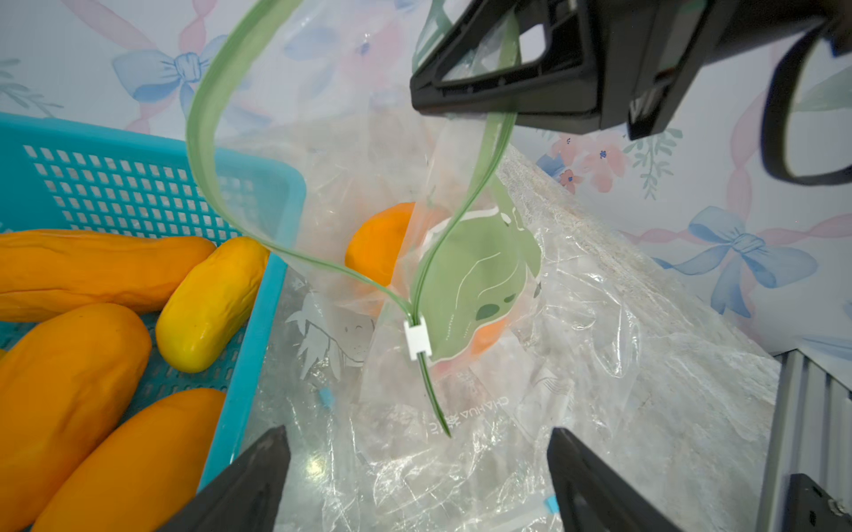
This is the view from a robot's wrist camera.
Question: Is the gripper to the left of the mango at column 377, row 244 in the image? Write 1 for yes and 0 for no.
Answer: 0

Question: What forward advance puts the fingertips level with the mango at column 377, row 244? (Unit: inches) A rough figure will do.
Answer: 5 in or so.

